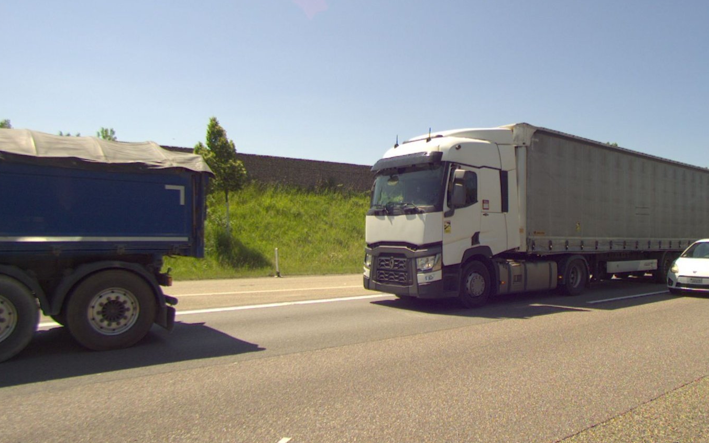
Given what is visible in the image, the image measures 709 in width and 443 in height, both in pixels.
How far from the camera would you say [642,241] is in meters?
14.8

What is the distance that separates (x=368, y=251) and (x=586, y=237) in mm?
5845

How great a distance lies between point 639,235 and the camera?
14.7 m

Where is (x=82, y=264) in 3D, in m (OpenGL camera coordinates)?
(-3.49, -0.54, -7.02)

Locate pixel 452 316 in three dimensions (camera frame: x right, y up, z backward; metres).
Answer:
(1.80, -1.68, -9.38)

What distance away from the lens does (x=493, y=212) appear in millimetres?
10935

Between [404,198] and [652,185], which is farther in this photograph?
[652,185]

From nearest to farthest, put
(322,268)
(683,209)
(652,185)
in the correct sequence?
(652,185) < (683,209) < (322,268)

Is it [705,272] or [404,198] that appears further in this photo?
[705,272]

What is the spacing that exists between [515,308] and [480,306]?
717mm

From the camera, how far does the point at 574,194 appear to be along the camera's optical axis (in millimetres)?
12669

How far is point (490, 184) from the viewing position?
35.9 feet

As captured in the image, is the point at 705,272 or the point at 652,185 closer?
the point at 705,272

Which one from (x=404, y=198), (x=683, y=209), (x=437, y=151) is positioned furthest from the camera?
(x=683, y=209)

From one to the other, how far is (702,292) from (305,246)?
1707cm

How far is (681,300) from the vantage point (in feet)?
37.7

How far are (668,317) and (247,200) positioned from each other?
21.6 meters

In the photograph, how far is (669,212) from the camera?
16.0 meters

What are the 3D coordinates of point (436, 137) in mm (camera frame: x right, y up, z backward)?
(1723, 1686, -10804)

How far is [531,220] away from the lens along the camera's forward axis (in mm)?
11620

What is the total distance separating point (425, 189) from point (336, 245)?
14.6 m

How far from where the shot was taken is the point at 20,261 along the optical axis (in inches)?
268

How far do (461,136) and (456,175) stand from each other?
3.54 ft
